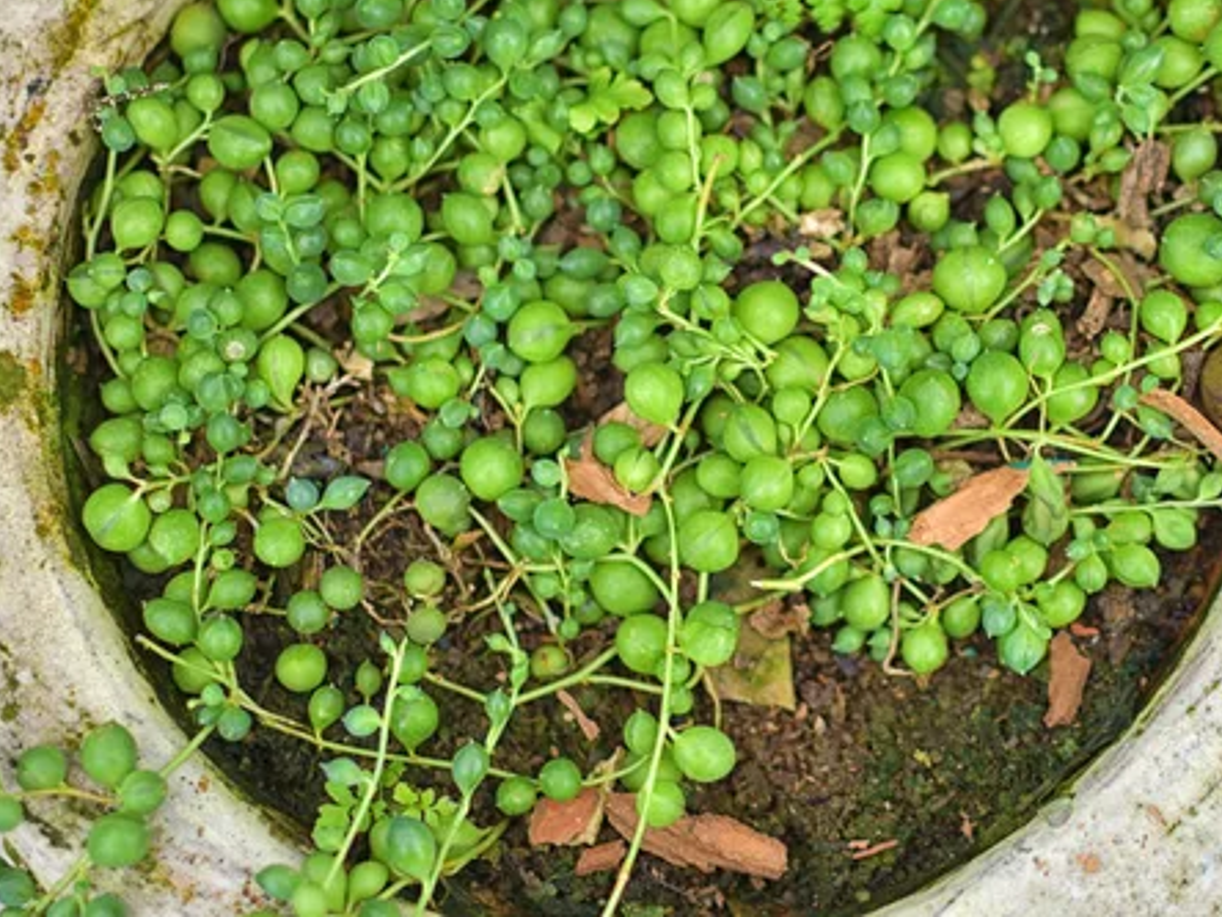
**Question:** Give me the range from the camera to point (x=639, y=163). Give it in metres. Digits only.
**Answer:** 0.306

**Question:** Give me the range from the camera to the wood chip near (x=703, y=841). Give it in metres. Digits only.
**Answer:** 0.292

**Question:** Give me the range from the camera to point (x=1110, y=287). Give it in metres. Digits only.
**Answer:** 0.303

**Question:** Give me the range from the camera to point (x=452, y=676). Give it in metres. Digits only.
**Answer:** 0.300

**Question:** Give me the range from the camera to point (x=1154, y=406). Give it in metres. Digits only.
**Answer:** 0.296

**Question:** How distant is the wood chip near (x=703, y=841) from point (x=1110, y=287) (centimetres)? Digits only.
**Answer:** 8.5

